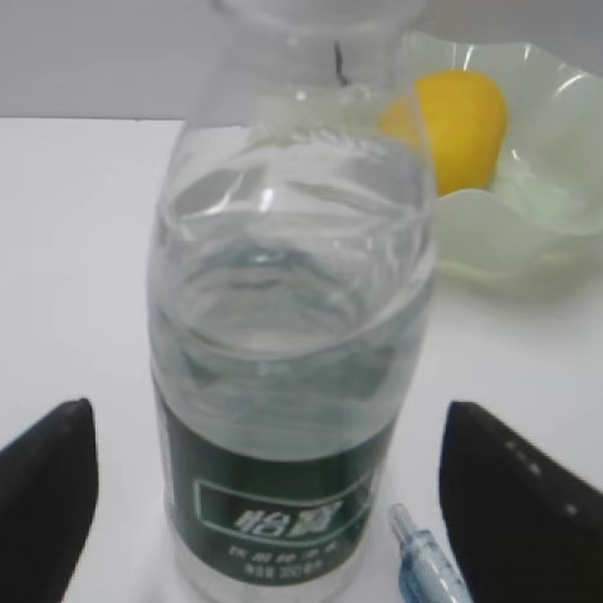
- What's the remaining forward stroke to the blue pen in centimetres?
- 3.5 centimetres
- Do you need to move left to be aligned with the blue pen? True or false?
- false
- distance gripper fingertips→the bottle at pixel (293, 377) in centimetres?
- 1.9 centimetres
